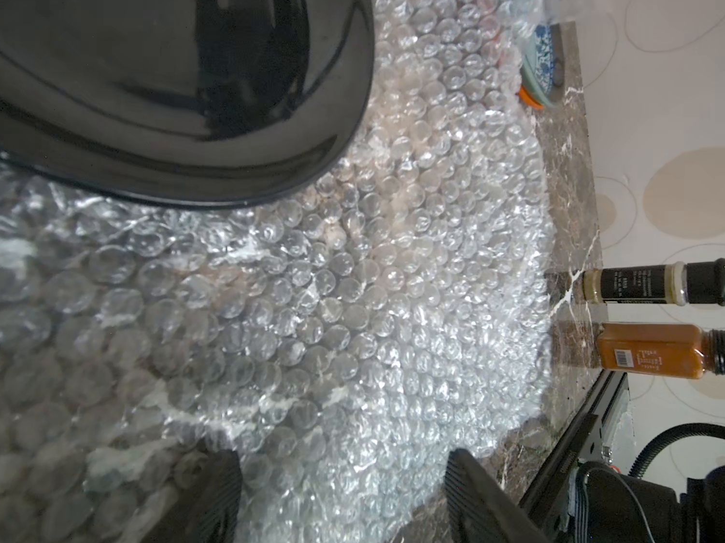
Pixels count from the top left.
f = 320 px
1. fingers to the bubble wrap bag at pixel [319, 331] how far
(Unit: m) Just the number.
0.045
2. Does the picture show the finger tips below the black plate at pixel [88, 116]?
yes
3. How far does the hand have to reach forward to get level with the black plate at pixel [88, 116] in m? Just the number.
0.026
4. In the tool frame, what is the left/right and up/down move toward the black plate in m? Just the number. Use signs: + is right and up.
(-0.061, 0.087)
